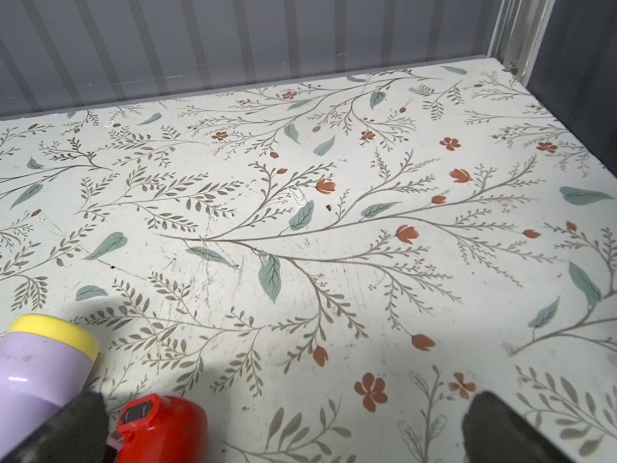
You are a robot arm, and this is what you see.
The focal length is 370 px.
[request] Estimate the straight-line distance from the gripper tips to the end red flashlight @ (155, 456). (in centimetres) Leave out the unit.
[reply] 9.5
